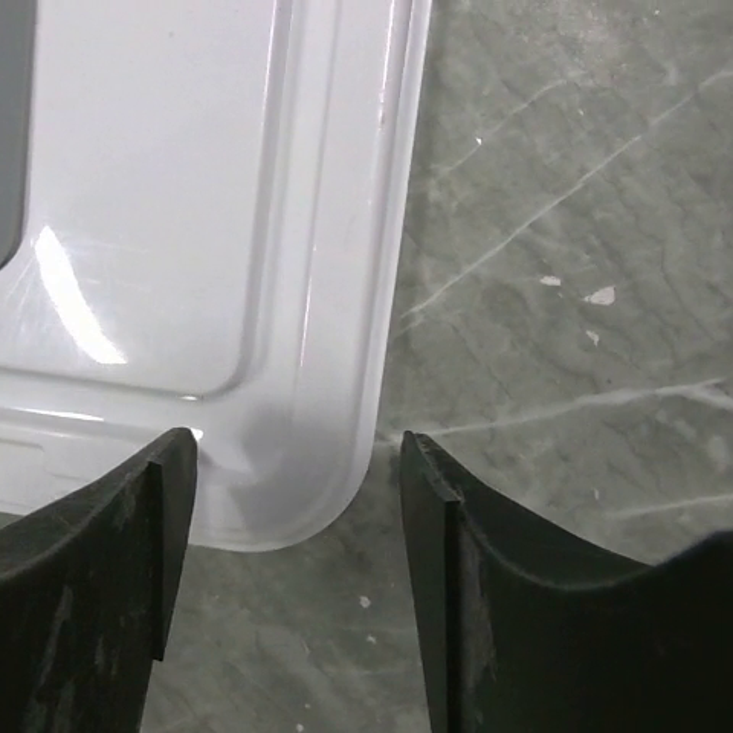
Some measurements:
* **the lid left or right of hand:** left
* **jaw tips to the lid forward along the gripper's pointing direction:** 51 mm
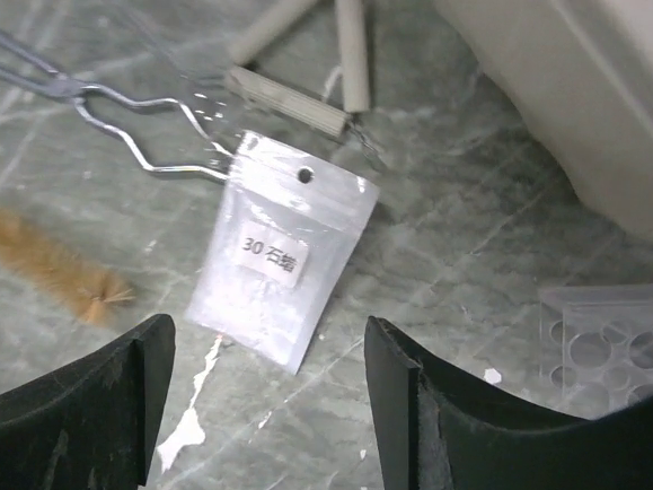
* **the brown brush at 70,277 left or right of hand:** left
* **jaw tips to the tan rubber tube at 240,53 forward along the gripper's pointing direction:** 125 mm
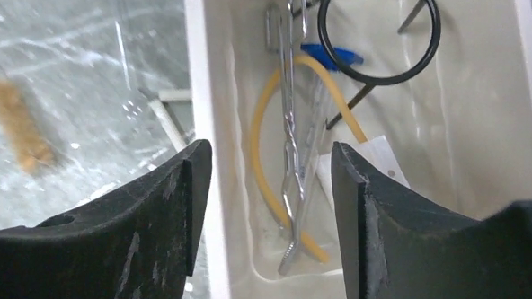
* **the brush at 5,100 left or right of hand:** left
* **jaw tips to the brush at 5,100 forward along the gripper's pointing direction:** 141 mm
